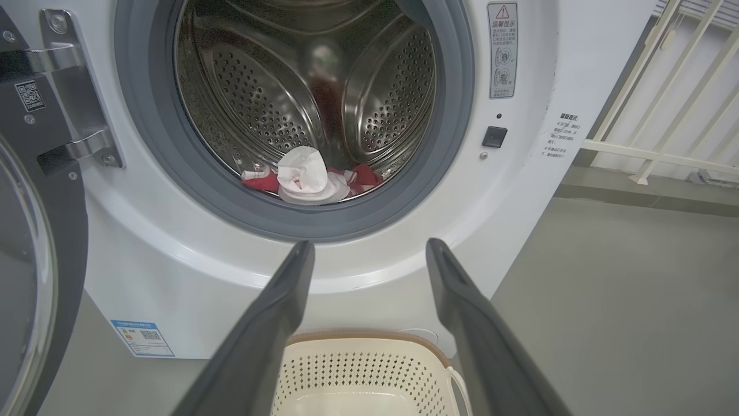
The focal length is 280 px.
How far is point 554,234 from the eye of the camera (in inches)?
42.34

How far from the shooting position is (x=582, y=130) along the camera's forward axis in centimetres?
29.4

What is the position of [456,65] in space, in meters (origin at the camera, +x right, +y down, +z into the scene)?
(0.082, -0.150, 0.261)

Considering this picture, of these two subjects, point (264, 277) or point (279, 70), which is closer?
point (264, 277)

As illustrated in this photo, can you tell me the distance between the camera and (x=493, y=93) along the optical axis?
0.28 metres

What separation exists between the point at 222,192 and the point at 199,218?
46mm

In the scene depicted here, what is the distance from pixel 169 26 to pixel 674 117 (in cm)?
187.5

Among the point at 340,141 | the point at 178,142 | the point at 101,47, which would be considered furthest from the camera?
the point at 340,141

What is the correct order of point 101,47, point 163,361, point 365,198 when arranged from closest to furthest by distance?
point 101,47, point 365,198, point 163,361

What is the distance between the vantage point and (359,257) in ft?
1.32

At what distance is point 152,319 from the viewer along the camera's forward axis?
423mm

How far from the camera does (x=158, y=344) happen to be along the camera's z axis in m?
0.47

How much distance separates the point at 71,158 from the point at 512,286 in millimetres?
930

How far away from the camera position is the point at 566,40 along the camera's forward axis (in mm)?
240

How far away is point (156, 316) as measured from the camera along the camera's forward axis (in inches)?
16.49

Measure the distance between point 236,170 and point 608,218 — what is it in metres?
1.53

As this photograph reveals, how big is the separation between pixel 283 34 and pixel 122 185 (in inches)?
16.32

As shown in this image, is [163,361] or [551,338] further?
[551,338]

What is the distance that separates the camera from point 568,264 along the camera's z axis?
0.94 metres

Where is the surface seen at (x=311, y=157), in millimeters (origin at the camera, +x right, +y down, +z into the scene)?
(-85, -95, 404)

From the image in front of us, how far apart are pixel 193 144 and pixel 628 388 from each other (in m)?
0.96

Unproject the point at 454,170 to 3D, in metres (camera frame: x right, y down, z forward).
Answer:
(0.100, -0.062, 0.333)

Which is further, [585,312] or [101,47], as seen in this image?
[585,312]
